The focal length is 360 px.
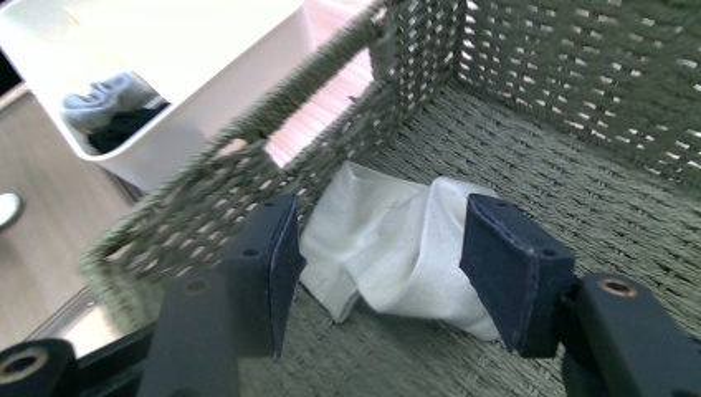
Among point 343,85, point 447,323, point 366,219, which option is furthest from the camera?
point 343,85

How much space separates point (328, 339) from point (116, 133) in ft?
0.633

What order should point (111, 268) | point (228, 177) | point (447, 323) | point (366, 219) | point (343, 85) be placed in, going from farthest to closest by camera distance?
point (343, 85) > point (366, 219) > point (447, 323) > point (228, 177) > point (111, 268)

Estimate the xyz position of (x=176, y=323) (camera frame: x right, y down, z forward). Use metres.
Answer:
(-0.029, 0.021, 0.060)

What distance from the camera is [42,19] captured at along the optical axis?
37.5cm

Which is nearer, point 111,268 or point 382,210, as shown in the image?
point 111,268

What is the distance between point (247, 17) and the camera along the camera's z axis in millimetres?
361

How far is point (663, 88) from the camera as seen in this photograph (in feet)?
0.625

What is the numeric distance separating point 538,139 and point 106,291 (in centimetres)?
26.2

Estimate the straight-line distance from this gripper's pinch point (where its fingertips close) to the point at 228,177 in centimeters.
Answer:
8.9

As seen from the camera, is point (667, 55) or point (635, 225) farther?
point (635, 225)

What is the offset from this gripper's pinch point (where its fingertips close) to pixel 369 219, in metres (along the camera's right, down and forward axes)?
(0.004, 0.007, 0.115)

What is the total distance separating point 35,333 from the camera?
26.2 centimetres

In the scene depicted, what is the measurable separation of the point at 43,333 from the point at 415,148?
1.002 feet

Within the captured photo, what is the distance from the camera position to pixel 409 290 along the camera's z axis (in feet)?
0.603

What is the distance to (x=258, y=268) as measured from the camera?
72 mm

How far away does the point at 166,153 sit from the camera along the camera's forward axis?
0.819ft

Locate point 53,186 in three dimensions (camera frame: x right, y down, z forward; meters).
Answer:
(-0.276, -0.010, 0.331)

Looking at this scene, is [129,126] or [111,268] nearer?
[111,268]

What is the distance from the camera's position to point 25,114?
0.393 metres

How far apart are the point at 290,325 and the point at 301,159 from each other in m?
0.104

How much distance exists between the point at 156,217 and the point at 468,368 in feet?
0.572

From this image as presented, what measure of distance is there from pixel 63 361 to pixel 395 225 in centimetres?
17.9

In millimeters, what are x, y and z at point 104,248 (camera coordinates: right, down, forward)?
(-97, 20, 141)

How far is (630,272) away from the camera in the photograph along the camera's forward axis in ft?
0.658

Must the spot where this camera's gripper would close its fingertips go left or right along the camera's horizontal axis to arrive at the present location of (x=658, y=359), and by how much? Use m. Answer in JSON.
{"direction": "right", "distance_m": 0.035}

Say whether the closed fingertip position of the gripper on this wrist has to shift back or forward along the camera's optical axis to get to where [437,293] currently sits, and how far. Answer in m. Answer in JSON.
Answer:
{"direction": "forward", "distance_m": 0.070}
